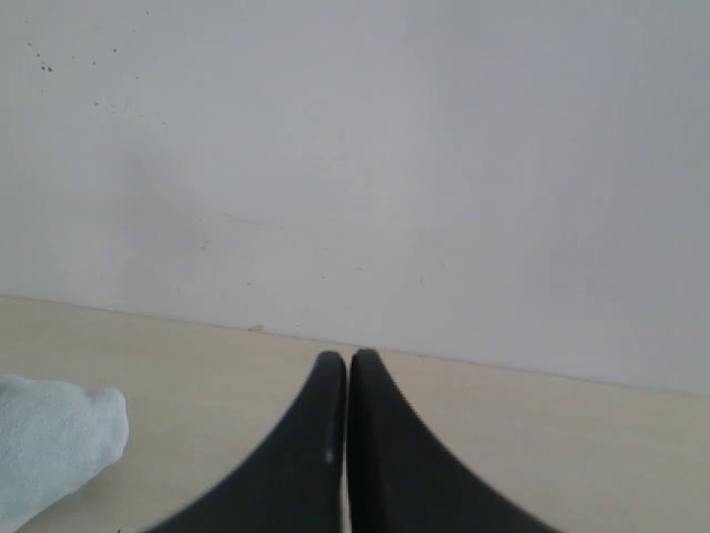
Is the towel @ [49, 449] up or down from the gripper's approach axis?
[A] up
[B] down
B
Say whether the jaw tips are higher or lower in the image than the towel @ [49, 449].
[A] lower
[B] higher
B
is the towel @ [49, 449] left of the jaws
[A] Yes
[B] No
A
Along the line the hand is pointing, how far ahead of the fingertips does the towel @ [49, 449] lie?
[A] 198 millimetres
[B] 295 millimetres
A
